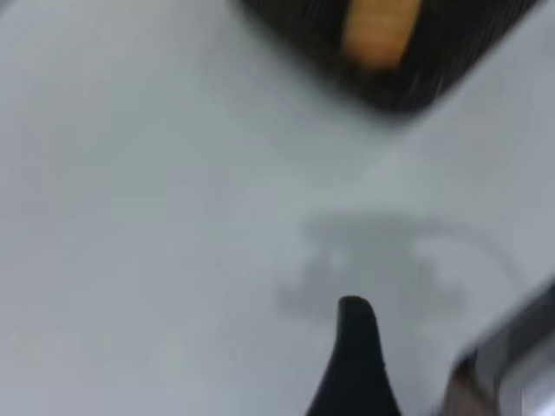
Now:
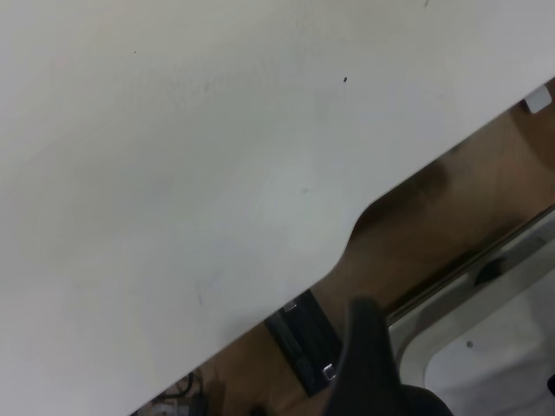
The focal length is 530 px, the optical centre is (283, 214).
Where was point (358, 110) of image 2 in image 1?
[435, 283]
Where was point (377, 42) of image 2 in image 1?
[441, 222]
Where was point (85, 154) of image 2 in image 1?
[225, 351]
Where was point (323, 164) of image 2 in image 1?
[413, 332]
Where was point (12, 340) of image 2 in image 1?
out of view
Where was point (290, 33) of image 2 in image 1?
[366, 227]
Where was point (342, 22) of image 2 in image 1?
[408, 210]
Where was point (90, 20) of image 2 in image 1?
[207, 244]
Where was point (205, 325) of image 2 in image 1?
out of view
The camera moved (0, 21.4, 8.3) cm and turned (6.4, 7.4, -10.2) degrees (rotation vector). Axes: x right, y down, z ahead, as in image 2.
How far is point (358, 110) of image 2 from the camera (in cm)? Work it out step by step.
In image 1: (435, 283)
Lens distortion: small
With the camera's turn undone = (435, 283) rotated by (-6.4, -7.4, 10.2) degrees = (346, 361)
Disparity in y = 361 - 110 = 251 px
Pixels from centre = 361 - 214 = 147 px
Depth = (focal length · move down - pixels from centre · move ahead) / disparity = (530 · 21.4 - 147 · 8.3) / 251 = (11342 - 1220.1) / 251 = 10121.9 / 251 = 40.3 cm
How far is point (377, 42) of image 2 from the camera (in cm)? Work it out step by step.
In image 1: (441, 222)
Lens distortion: small
With the camera's turn undone = (441, 222) rotated by (-6.4, -7.4, 10.2) degrees = (361, 302)
Disparity in y = 302 - 42 = 260 px
Pixels from centre = 302 - 214 = 88 px
Depth = (focal length · move down - pixels from centre · move ahead) / disparity = (530 · 21.4 - 88 · 8.3) / 260 = (11342 - 730.4) / 260 = 10611.6 / 260 = 40.8 cm
